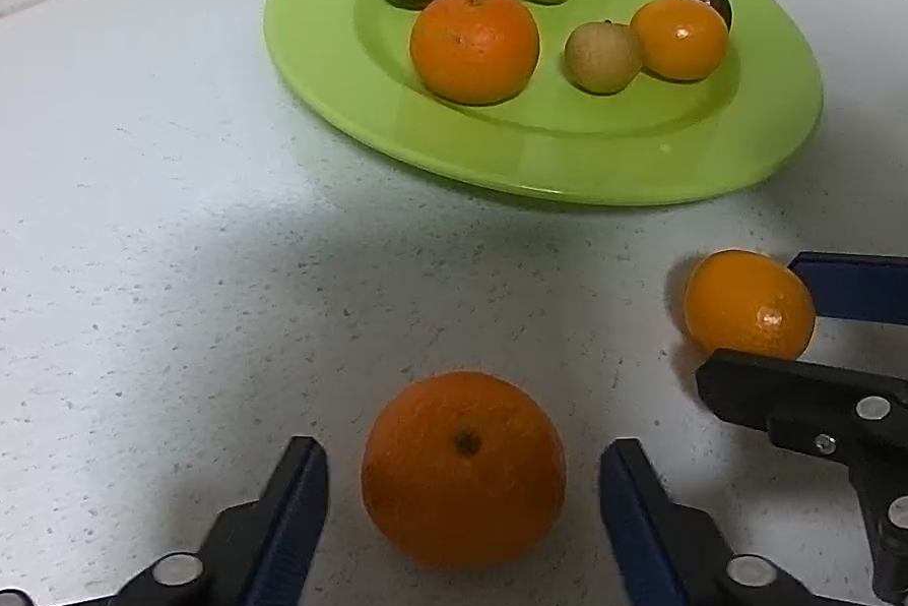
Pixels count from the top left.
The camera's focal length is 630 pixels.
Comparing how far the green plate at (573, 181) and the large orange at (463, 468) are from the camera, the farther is the green plate.
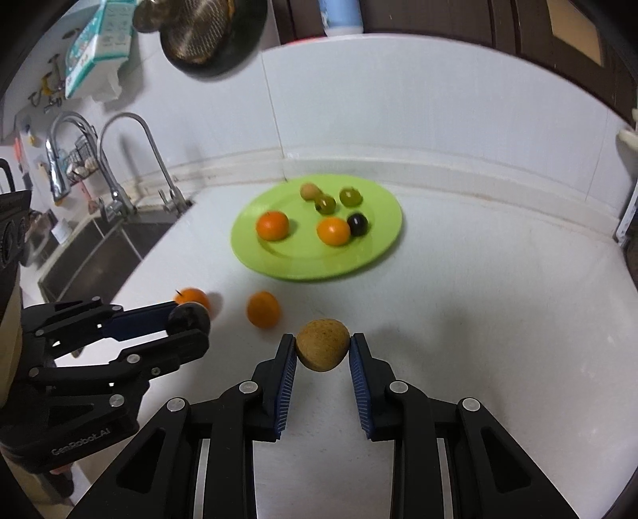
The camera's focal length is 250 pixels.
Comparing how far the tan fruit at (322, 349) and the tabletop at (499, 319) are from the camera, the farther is the tabletop.
